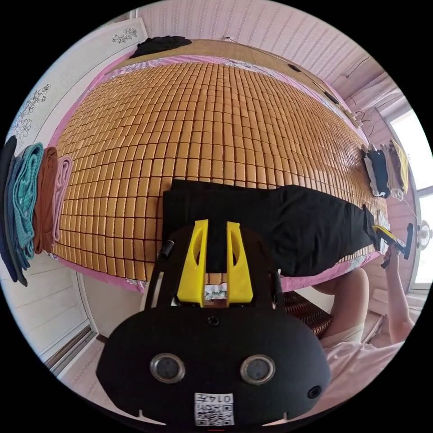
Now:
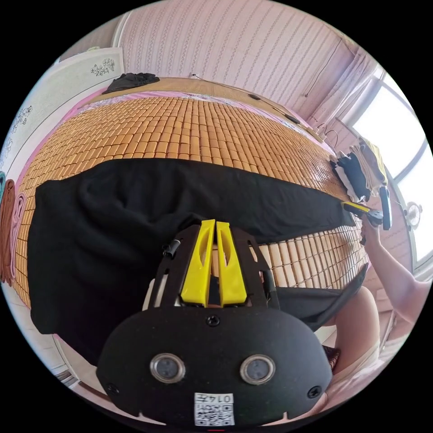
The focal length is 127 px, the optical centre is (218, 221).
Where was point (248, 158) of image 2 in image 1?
[294, 137]
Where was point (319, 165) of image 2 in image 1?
[350, 151]
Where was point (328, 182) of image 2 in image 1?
[354, 169]
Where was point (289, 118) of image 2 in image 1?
[328, 96]
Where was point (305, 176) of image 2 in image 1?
[335, 159]
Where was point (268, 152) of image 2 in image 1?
[309, 132]
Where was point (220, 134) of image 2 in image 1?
[272, 111]
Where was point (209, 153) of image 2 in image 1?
[266, 128]
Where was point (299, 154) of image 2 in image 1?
[334, 138]
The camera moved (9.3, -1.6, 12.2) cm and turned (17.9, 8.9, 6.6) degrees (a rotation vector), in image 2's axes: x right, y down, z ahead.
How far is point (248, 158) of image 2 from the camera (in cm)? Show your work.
Match in image 1: (294, 137)
Lens distortion: too large to triangulate
Estimated depth ≈ 34.7 cm
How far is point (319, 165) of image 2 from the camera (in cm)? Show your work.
Match in image 1: (350, 151)
Lens distortion: too large to triangulate
Estimated depth ≈ 53.7 cm
